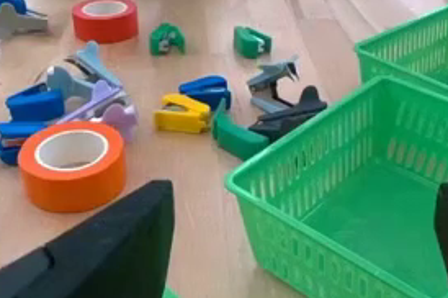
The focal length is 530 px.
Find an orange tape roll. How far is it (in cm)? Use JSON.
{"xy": [72, 156], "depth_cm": 33.5}
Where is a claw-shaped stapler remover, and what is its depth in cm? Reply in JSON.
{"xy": [185, 115], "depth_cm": 37.5}
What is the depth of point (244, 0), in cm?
61.8
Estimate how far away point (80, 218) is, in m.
0.30
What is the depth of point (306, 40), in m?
0.53
